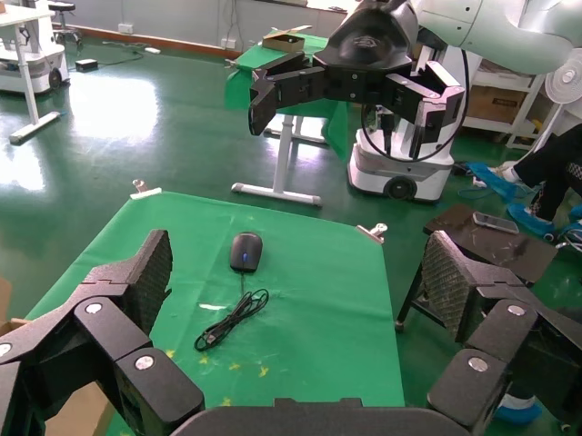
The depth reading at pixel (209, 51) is 4.5 m.
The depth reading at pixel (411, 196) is 2.6 m.
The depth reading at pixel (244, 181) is 2.4 m.
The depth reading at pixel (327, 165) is 2.9 m.
